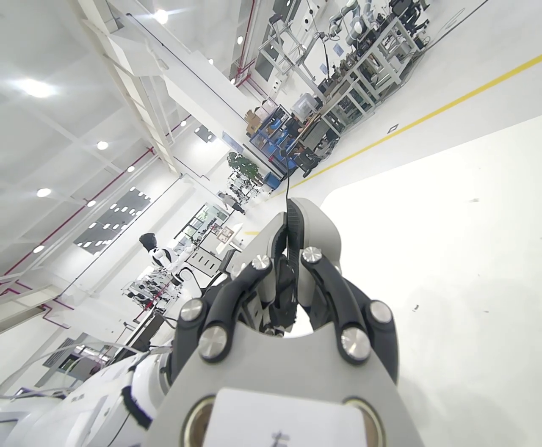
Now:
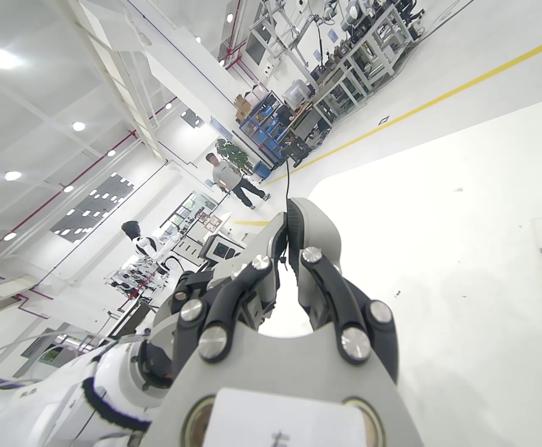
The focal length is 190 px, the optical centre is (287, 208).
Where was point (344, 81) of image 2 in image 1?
[351, 92]
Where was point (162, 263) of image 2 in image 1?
[177, 274]
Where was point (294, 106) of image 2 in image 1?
[302, 119]
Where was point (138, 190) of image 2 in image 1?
[155, 203]
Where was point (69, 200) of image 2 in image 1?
[91, 213]
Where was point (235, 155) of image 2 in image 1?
[245, 167]
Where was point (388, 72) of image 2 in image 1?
[395, 81]
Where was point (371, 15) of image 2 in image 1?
[375, 28]
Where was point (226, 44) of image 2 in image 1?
[237, 64]
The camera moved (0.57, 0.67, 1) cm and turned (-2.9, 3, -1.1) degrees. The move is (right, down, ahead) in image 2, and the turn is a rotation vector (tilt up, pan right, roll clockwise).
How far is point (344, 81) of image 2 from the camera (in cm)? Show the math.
Match in image 1: (351, 92)
Lens distortion: small
Corrected for the turn = (351, 92) rotated by (2.9, -3, 1.1) degrees = (344, 82)
Shift in y = 82 - 81 = 1 px, too small to triangulate
Estimated depth ≈ 354.3 cm
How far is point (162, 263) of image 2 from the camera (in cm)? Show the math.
Match in image 1: (177, 274)
Lens distortion: small
Corrected for the turn = (177, 274) rotated by (2.9, -3, 1.1) degrees = (164, 263)
Shift in x = 164 - 162 = 2 px, too small to triangulate
Estimated depth ≈ 258.9 cm
